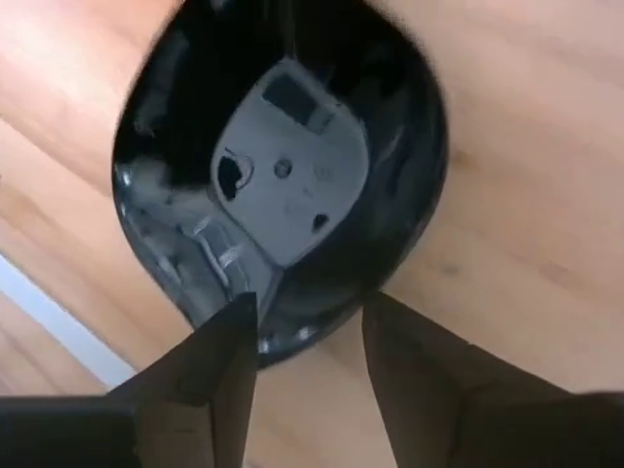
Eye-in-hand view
Is it pixel (x=466, y=216) or pixel (x=9, y=70) that's closer to the camera?
a. pixel (x=466, y=216)
b. pixel (x=9, y=70)
-> a.
Estimate the real-world distance between pixel (x=281, y=225) and pixel (x=557, y=258).
a. 0.135 m
b. 0.064 m
-> b.
Camera-to-pixel (x=391, y=134) range?
a. 0.153 m
b. 0.389 m
c. 0.244 m
d. 0.096 m
-> d.
Depth to pixel (x=557, y=258), please.
a. 0.101 m
b. 0.051 m
-> a.
What's the distance to pixel (x=281, y=225) from the camera position?
a. 0.221 m
b. 0.105 m
c. 0.153 m
-> b.
